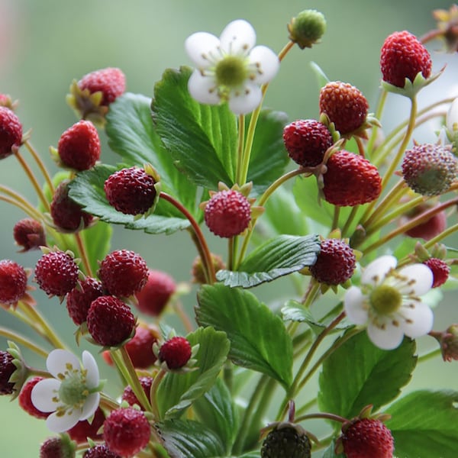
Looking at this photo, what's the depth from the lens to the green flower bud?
22.7 centimeters

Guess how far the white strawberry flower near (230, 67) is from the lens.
21.1 centimeters

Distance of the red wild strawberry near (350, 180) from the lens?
20.7 centimeters

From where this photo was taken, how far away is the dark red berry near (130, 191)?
20.6 centimeters

